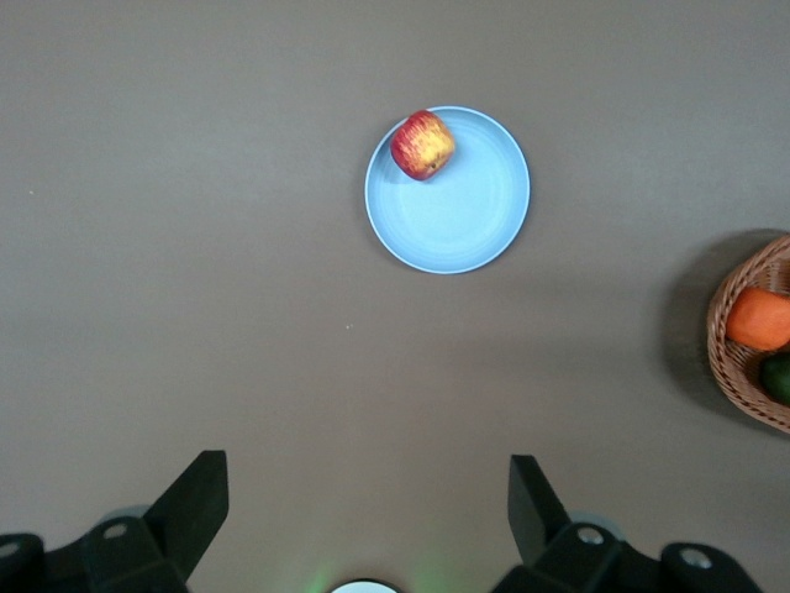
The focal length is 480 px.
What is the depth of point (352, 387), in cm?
65.9
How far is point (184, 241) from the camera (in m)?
0.632
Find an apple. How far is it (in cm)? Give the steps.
Pixel: (422, 145)
Opposite edges: (399, 167), (443, 124)
Apparent size = √((443 − 399)² + (167 − 124)²) = 62 px
Physical size ≈ 6.8 cm
Depth = focal length × physical size ÷ apparent size = 480 × 6.8 ÷ 62 = 52.6 cm
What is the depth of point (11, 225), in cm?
64.0
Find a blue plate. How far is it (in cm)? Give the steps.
Pixel: (464, 210)
Opposite edges: (365, 190), (528, 190)
Apparent size = 528 − 365 = 163 px
Physical size ≈ 19.9 cm
Depth = focal length × physical size ÷ apparent size = 480 × 19.9 ÷ 163 = 58.6 cm
